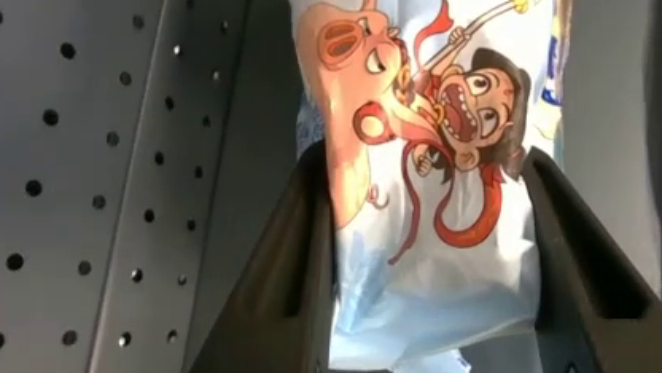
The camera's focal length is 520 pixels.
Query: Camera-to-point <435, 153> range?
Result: 4 inches or so.
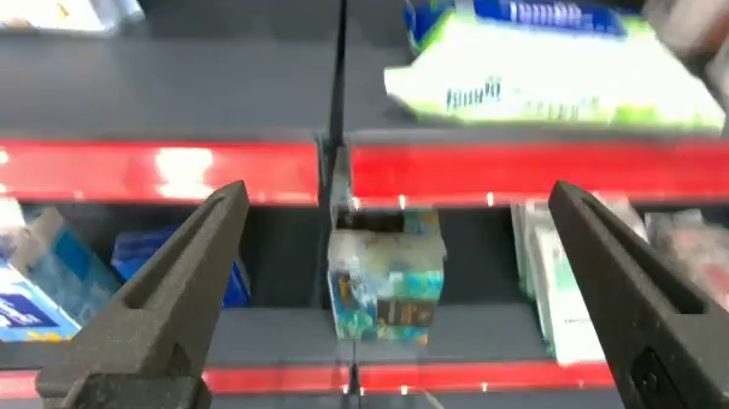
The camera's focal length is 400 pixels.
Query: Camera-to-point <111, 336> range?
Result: 3 inches or so.
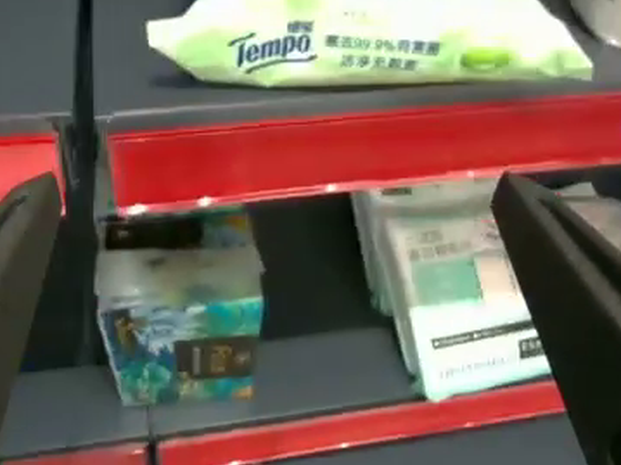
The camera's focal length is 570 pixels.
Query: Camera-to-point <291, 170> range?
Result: 11 inches or so.
